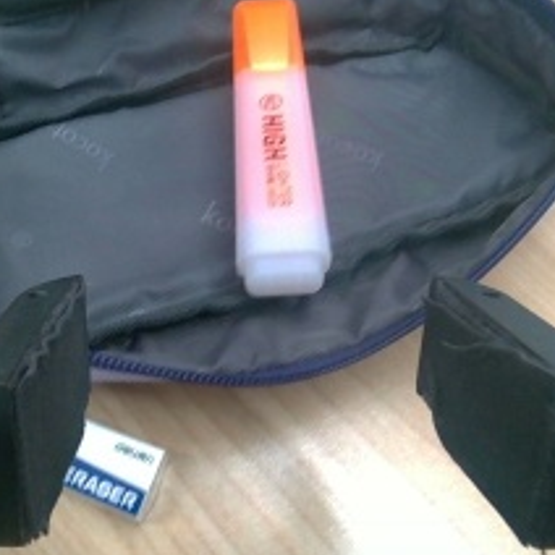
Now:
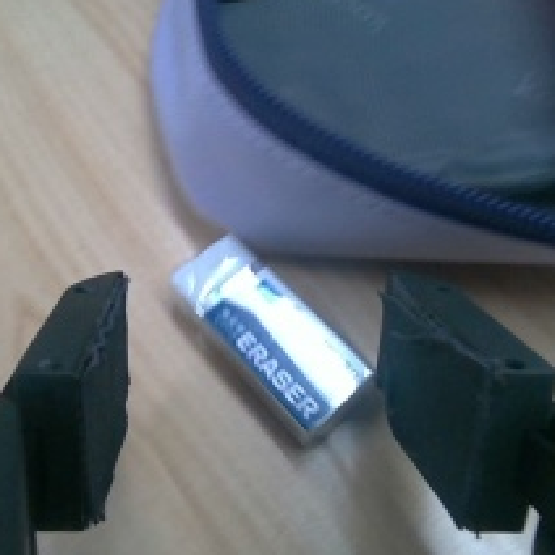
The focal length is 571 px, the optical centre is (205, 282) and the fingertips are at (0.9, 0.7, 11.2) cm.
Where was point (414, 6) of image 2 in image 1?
[135, 141]
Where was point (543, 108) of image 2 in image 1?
[220, 232]
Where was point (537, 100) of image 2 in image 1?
[218, 225]
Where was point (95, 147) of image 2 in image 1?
out of view
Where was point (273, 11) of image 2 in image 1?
[17, 155]
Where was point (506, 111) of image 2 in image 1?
[194, 236]
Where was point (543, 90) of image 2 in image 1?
[222, 216]
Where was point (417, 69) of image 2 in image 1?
[130, 202]
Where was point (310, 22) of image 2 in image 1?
[48, 163]
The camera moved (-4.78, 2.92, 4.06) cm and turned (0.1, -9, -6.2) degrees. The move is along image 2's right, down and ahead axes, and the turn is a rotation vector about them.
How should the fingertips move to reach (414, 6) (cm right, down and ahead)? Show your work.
Same point in image 1: (135, 141)
Lens distortion: small
Corrected for the turn = (135, 141) rotated by (-0.1, 9, 6.2) degrees = (240, 141)
Parallax in x = 240 - 414 = -174 px
Pixels from centre = 240 - 205 = 35 px
Depth = (focal length × move right - pixels from centre × move ahead) / parallax = (571 × (-4.78) - 35 × 4.06) / (-174) = (-2729.38 - 142.1) / (-174) = -2871.48 / (-174) = 16.5 cm
Right of the camera = (x - centre x) × depth / focal length = (414 - 205) × 16.5 / 571 = 6.0 cm
Down from the camera = (y - centre y) × depth / focal length = (6 - 282) × 16.5 / 571 = -8.0 cm
Offset = (right, down, depth) - fingertips = (6.0, -8.0, 16.5) - (0.9, 0.7, 11.2) = (5.1, -8.7, 5.3) cm
Would the fingertips close on that exact spot? no
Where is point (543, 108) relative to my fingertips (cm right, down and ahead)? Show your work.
Same point in image 1: (220, 232)
Lens distortion: small
Corrected for the turn = (220, 232) rotated by (-0.1, 9, 6.2) degrees = (316, 239)
Parallax in x = 316 - 543 = -227 px
Pixels from centre = 316 - 205 = 111 px
Depth = (focal length × move right - pixels from centre × move ahead) / parallax = (571 × (-4.78) - 111 × 4.06) / (-227) = (-2729.38 - 450.66) / (-227) = -3180.04 / (-227) = 14.0 cm
Right of the camera = (x - centre x) × depth / focal length = (543 - 205) × 14.0 / 571 = 8.3 cm
Down from the camera = (y - centre y) × depth / focal length = (108 - 282) × 14.0 / 571 = -4.3 cm
Offset = (right, down, depth) - fingertips = (8.3, -4.3, 14.0) - (0.9, 0.7, 11.2) = (7.4, -5.0, 2.8) cm
Would the fingertips close on that exact spot? no
